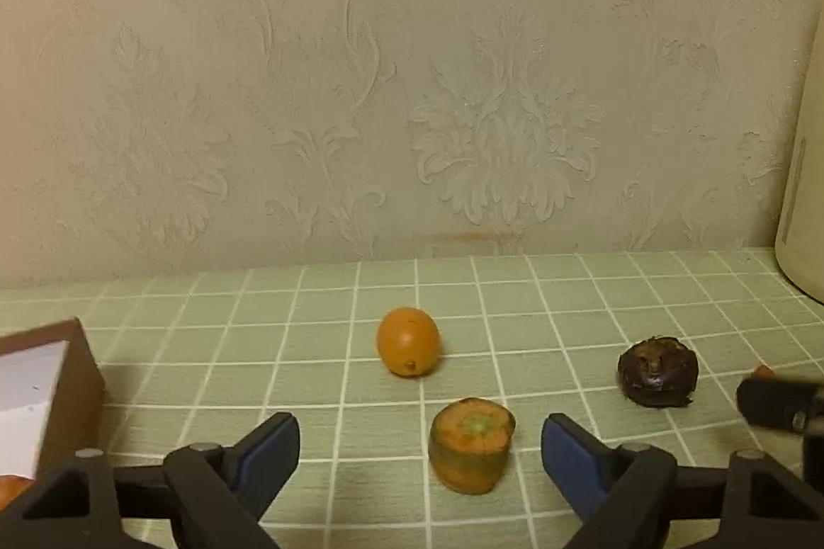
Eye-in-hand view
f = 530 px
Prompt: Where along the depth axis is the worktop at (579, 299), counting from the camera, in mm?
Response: about 314 mm

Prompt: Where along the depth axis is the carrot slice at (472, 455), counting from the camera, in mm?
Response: about 185 mm

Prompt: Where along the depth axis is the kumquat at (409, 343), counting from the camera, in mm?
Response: about 247 mm

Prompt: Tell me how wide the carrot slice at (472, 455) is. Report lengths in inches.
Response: about 1.2 in

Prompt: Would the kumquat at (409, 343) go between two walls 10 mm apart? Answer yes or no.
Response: no

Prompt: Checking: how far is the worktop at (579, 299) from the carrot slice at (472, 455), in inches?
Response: about 6.3 in

